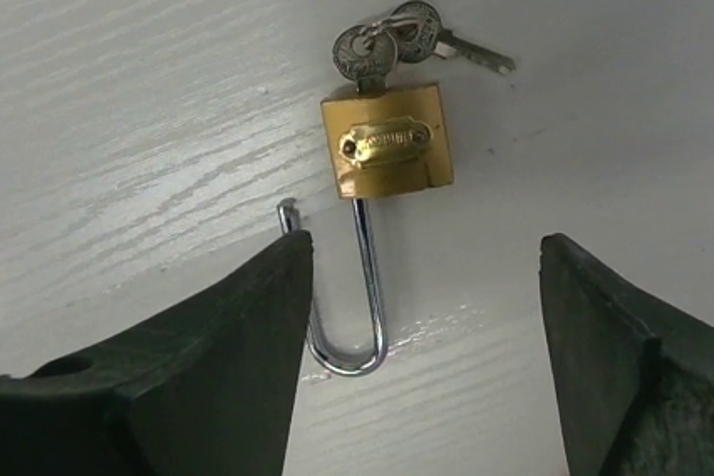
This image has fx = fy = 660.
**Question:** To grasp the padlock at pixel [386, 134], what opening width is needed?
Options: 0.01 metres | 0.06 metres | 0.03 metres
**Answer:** 0.03 metres

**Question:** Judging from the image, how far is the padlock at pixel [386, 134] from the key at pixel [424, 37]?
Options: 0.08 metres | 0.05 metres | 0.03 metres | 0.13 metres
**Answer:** 0.03 metres

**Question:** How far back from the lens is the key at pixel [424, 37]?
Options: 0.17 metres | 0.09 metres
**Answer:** 0.17 metres

